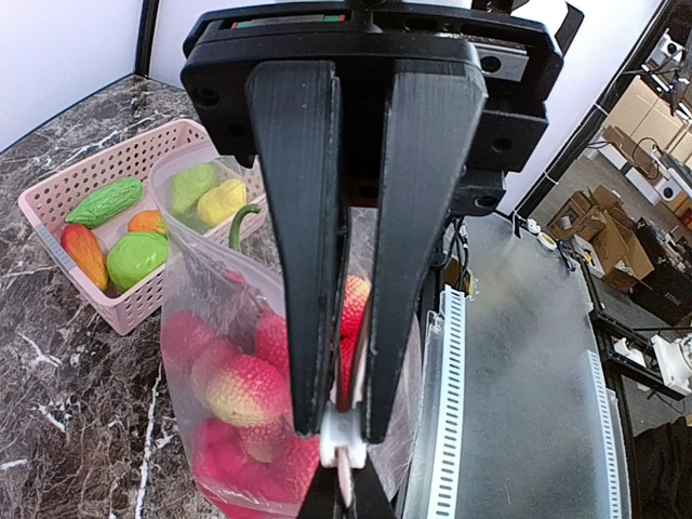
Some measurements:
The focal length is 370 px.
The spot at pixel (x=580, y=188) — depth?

Around 305.9 cm.

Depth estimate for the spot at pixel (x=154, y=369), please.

Roughly 35.1 cm from the viewpoint.

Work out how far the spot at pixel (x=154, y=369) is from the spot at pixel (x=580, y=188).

Straight line: 383.3 cm.

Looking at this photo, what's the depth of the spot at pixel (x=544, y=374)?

Depth: 54.3 cm.

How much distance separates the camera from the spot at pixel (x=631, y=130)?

279.1 cm from the camera.

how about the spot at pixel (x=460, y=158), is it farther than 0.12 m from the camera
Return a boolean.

false

